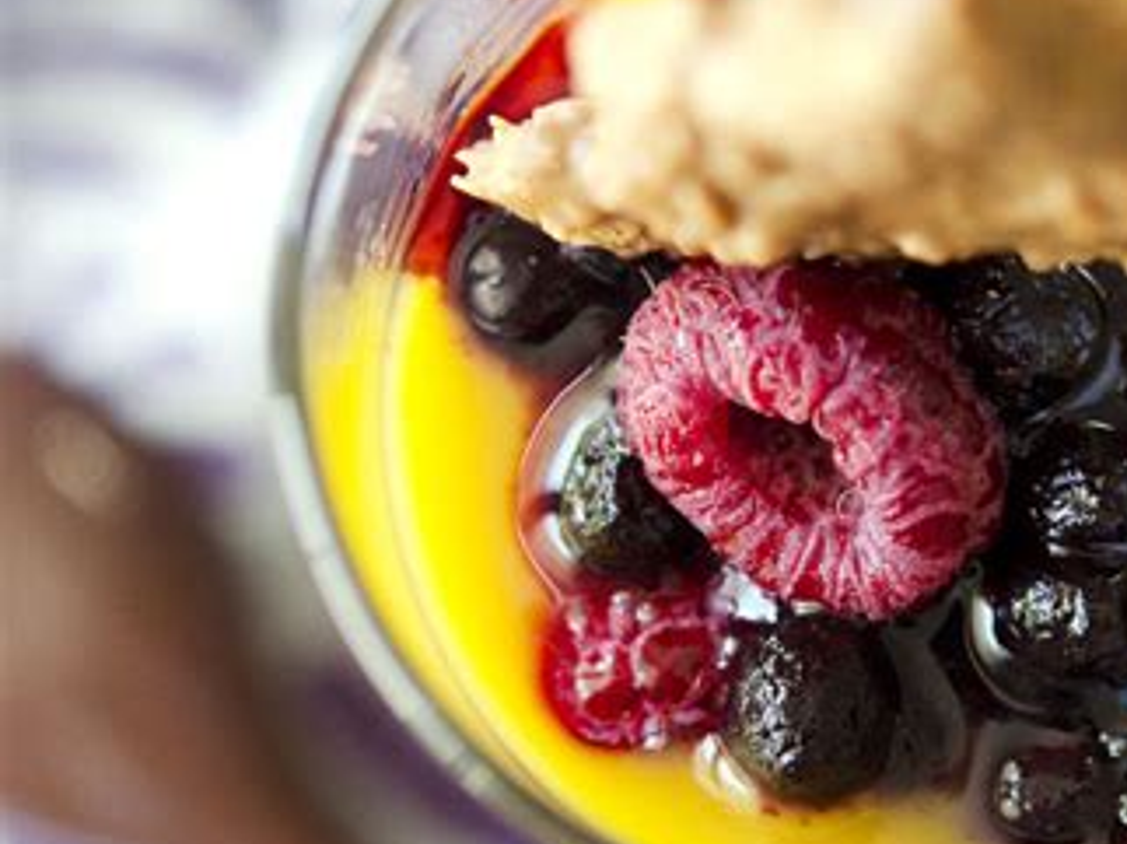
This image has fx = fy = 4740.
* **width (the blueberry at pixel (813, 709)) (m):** 0.01
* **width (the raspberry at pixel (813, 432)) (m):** 0.02
